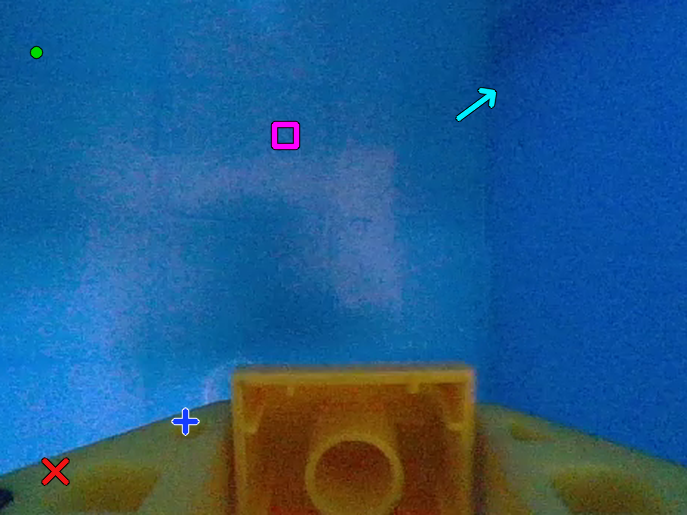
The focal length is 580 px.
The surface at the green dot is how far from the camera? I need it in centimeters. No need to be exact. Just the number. 13
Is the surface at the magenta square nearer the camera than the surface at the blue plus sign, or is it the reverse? surface at the blue plus sign
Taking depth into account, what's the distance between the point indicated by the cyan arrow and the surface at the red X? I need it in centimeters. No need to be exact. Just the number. 13
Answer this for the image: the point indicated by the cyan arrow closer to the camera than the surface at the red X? no
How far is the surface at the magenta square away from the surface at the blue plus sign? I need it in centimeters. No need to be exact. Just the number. 8
